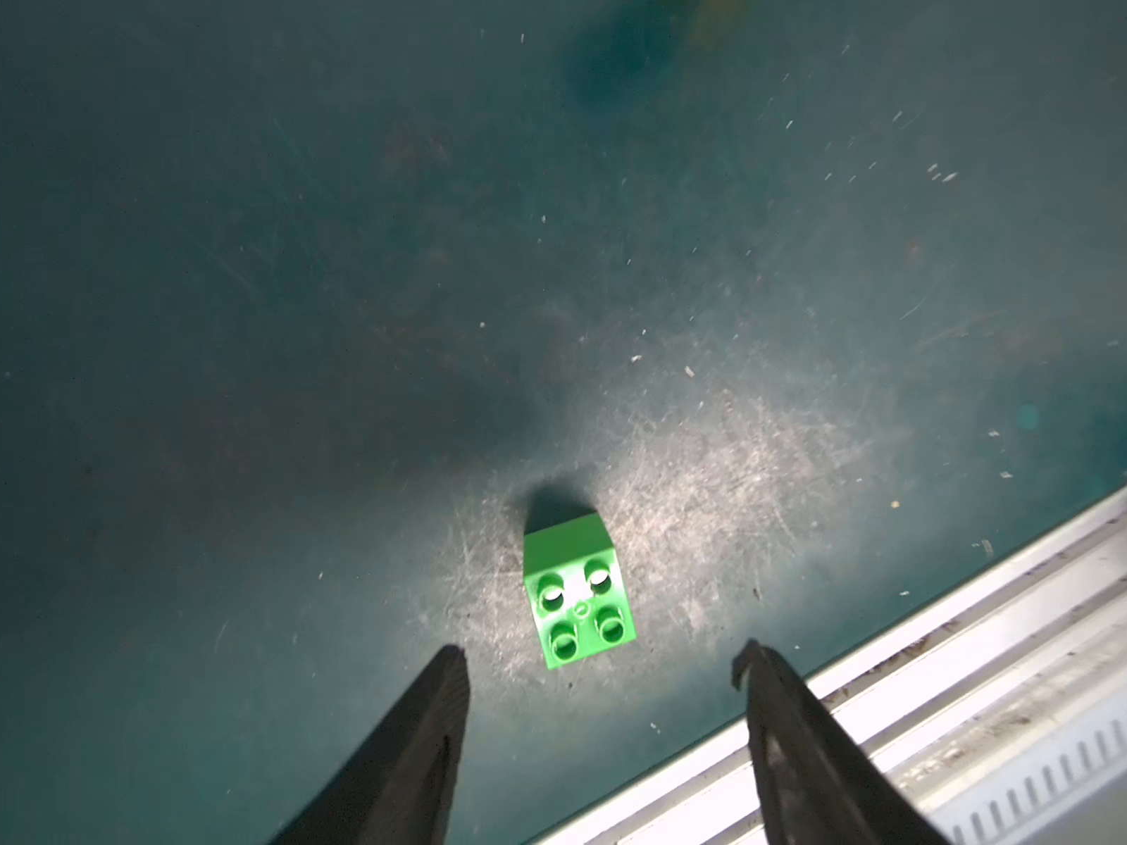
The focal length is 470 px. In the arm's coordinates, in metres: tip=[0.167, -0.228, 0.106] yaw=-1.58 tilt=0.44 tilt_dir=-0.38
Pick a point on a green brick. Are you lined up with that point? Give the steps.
Green brick: pixel (577, 600)
Going straight down, the gripper lands at: (576, 570)
Error right in the image ≈ 0.000 m
Error up in the image ≈ -0.010 m
Image right, in the arm's axes = (cos(yaw), sin(yaw)) = (cos(-1.58), sin(-1.58)) = (-0.009, -1.000)
Image up, in the arm's axes = (-sin(yaw), cos(yaw)) = (1.000, -0.009)
Move = error right × image right + error up × image up = 0.000 × (-0.009, -1.000) + (-0.010) × (1.000, -0.009) = (-0.010, 0.000) m
Target = tip + move = (0.167, -0.228) + (-0.010, 0.000) = (0.157, -0.228) m
Length of the move = √((-0.010)² + 0.000²) = 0.010 m
Lined up (within 0.02 m)? 0.010 < 0.02, so yes
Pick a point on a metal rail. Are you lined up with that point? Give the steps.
Metal rail: pixel (1031, 660)
Going straight down, the gripper lands at: (576, 570)
Error right in the image ≈ 0.224 m
Error up in the image ≈ -0.072 m
Image right, in the arm's axes = (cos(yaw), sin(yaw)) = (cos(-1.58), sin(-1.58)) = (-0.009, -1.000)
Image up, in the arm's axes = (-sin(yaw), cos(yaw)) = (1.000, -0.009)
Move = error right × image right + error up × image up = 0.224 × (-0.009, -1.000) + (-0.072) × (1.000, -0.009) = (-0.074, -0.223) m
Target = tip + move = (0.167, -0.228) + (-0.074, -0.223) = (0.093, -0.451) m
Length of the move = √((-0.074)² + (-0.223)²) = 0.235 m
Lined up (within 0.02 m)? 0.235 ≥ 0.02, so no
